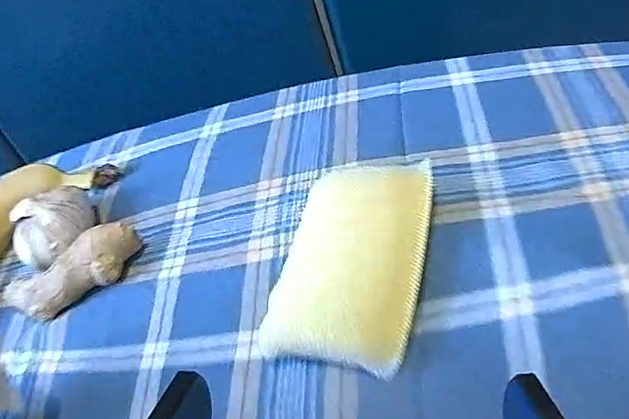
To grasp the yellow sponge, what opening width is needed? ~5.2 cm
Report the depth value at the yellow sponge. ~18.7 cm
